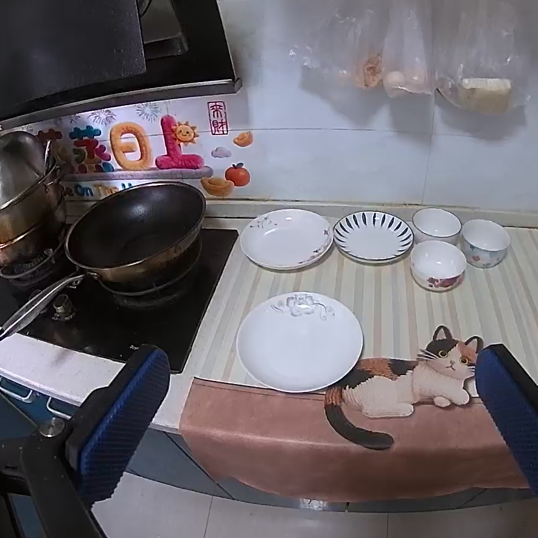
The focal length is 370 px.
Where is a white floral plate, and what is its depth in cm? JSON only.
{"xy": [285, 240], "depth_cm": 87.4}
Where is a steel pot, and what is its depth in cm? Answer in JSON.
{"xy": [5, 189], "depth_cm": 60.8}
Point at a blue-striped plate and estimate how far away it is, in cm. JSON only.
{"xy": [373, 237], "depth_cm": 87.3}
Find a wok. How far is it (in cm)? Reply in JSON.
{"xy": [136, 232], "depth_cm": 78.0}
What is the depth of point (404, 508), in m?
0.938
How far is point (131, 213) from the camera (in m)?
0.786
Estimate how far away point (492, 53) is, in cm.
57.8
